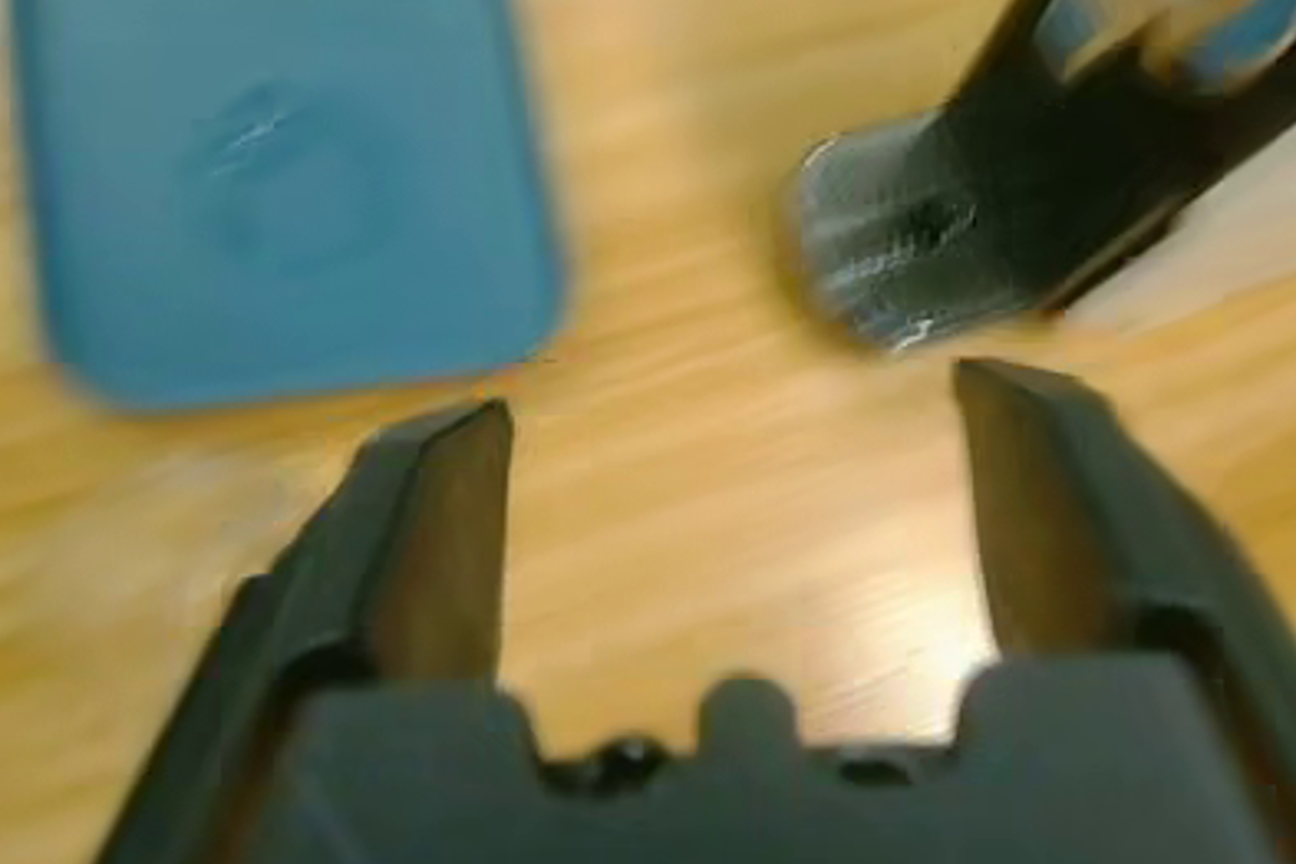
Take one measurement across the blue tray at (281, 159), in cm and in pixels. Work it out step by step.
Actual size ≈ 16.6 cm
Opposite edges: (16, 113), (514, 55)
Apparent size = sqrt((514 - 16)^2 + (113 - 55)^2) = 501 px
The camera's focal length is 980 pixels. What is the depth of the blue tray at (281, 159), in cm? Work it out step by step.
Distance from the camera = focal length * actual size / apparent size = 980 * 16.6 / 501 = 32.5 cm
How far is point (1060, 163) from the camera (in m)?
0.315
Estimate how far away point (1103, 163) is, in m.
0.295
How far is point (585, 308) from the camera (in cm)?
35.2
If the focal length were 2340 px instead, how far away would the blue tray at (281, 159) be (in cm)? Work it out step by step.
Distance from the camera = focal length * actual size / apparent size = 2340 * 16.6 / 501 = 77.5 cm
